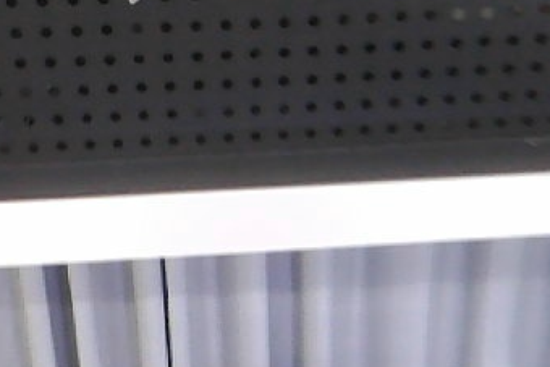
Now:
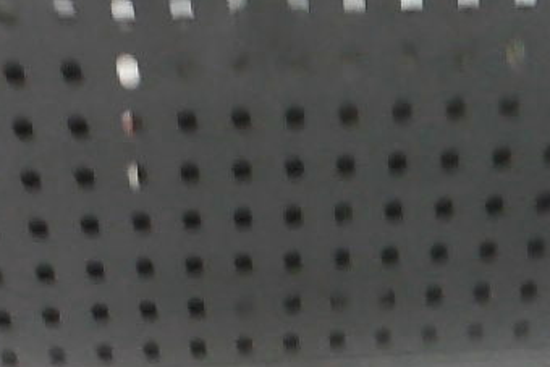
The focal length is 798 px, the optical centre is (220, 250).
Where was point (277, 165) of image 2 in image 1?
[216, 24]
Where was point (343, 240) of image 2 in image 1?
[257, 72]
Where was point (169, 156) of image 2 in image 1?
[155, 17]
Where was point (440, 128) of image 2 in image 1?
[309, 3]
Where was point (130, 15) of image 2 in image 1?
out of view
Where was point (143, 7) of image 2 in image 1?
out of view
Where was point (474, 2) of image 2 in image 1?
out of view
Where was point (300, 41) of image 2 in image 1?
out of view
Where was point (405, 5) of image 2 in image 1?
out of view
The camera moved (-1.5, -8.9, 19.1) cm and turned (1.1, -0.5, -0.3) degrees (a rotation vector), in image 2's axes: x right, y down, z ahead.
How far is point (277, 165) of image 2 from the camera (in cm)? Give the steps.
Same point in image 1: (216, 24)
Lens distortion: small
Corrected for the turn = (216, 24) rotated by (-1.1, 0.5, 0.3) degrees = (224, 40)
Parallax in y = 40 - 165 = -125 px
Pixels from centre = 40 - 250 = -210 px
Depth = (focal length * move down - pixels from centre * move ahead) / parallax = (798 * (-8.9) - (-210) * 19.1) / (-125) = (-7102.2 - (-4011)) / (-125) = -3091.2 / (-125) = 24.7 cm
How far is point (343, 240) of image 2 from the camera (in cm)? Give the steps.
Same point in image 1: (257, 72)
Lens distortion: small
Corrected for the turn = (257, 72) rotated by (-1.1, 0.5, 0.3) degrees = (265, 88)
Parallax in y = 88 - 240 = -152 px
Pixels from centre = 88 - 250 = -162 px
Depth = (focal length * move down - pixels from centre * move ahead) / parallax = (798 * (-8.9) - (-162) * 19.1) / (-152) = (-7102.2 - (-3094.2)) / (-152) = -4008 / (-152) = 26.4 cm
